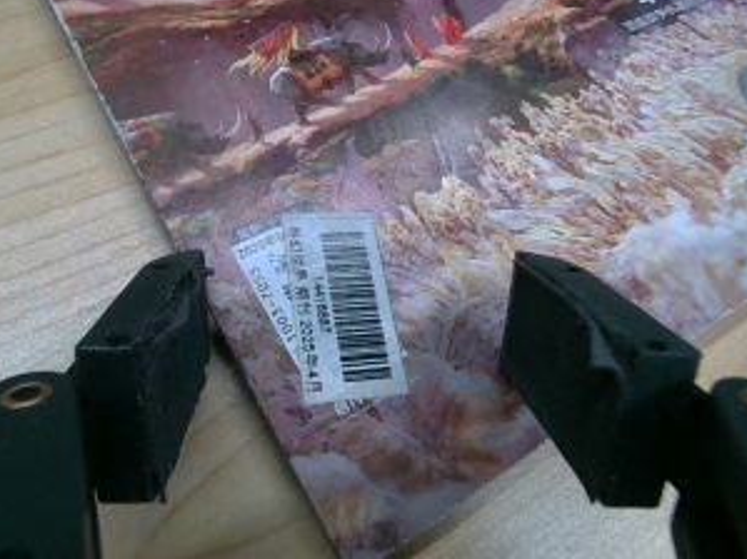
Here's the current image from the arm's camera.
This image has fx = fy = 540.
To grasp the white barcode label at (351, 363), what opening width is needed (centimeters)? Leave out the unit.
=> 1.7
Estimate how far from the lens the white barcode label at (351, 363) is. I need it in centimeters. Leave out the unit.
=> 9.0
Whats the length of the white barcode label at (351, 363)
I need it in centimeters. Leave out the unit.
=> 3.3
